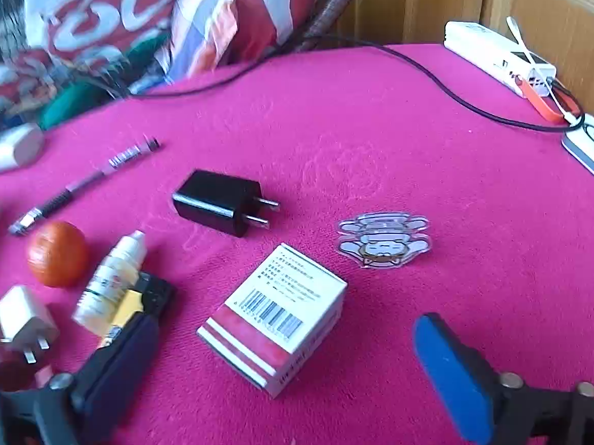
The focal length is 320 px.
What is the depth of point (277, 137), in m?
0.225
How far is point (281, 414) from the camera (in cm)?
11.1
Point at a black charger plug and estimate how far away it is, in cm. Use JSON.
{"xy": [220, 202], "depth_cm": 16.1}
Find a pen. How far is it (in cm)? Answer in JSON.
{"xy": [85, 184], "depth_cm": 20.8}
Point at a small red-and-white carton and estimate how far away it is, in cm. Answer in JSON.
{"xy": [277, 319], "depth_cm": 10.6}
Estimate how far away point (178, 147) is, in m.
0.231
